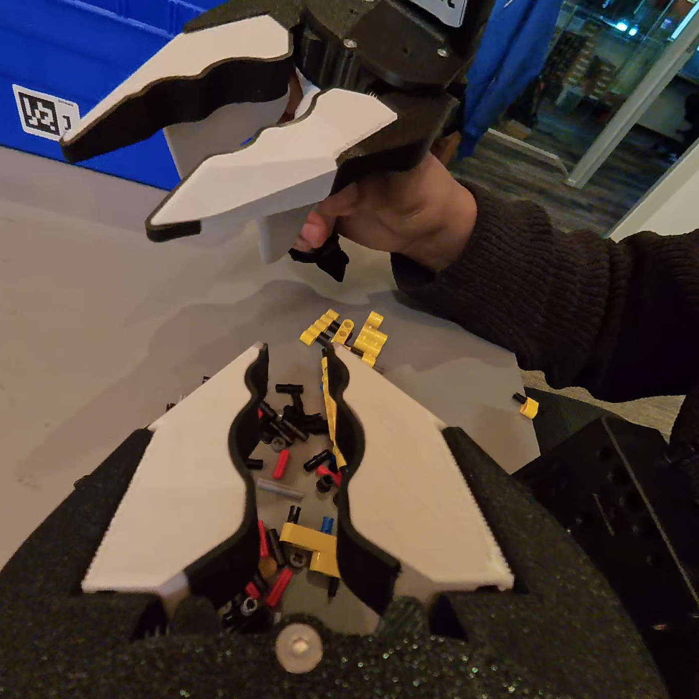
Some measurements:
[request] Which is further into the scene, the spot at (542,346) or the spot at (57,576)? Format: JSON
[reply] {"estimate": "spot at (542,346)"}
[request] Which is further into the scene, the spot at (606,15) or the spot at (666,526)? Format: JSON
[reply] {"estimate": "spot at (606,15)"}
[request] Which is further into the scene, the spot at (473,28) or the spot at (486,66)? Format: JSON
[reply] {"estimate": "spot at (486,66)"}
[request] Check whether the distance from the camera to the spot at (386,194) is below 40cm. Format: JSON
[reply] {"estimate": true}
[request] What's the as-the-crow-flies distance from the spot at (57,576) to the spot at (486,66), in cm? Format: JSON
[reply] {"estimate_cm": 219.4}
